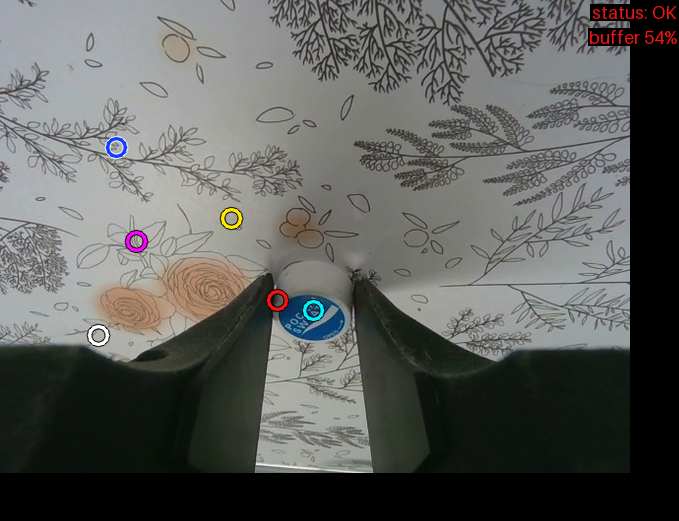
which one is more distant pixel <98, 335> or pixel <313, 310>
pixel <98, 335>

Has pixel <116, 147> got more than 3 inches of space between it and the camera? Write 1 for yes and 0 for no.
1

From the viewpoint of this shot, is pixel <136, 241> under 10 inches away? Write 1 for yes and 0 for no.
1

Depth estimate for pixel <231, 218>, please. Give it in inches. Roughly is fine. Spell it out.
five inches

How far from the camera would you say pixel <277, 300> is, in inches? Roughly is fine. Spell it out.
six inches

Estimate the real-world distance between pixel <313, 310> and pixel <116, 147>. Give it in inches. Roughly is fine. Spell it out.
three inches

